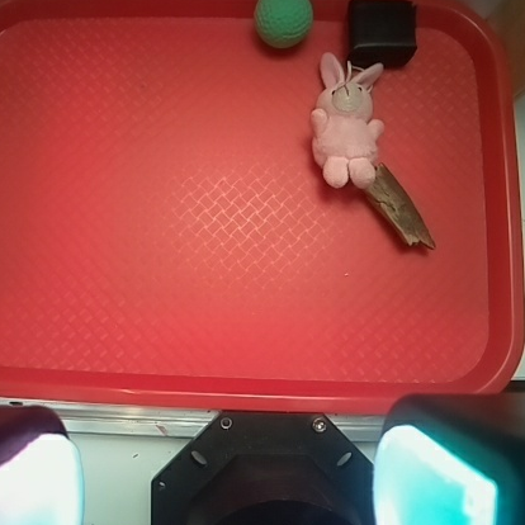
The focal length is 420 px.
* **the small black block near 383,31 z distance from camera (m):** 0.280
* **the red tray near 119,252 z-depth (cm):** 29.3
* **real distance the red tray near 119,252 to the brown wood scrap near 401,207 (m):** 0.192
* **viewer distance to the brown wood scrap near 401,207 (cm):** 27.1
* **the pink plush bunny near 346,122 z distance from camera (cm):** 26.3
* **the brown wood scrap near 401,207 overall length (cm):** 5.5
